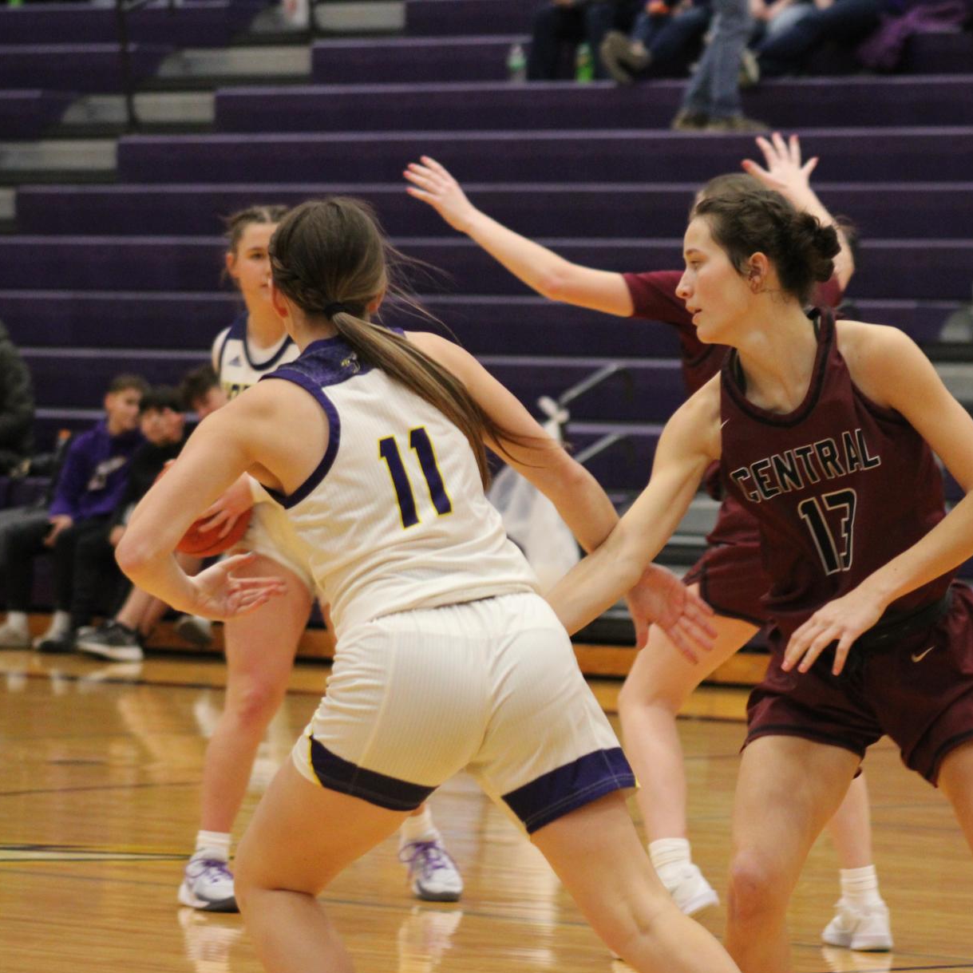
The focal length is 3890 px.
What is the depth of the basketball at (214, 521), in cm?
646.4
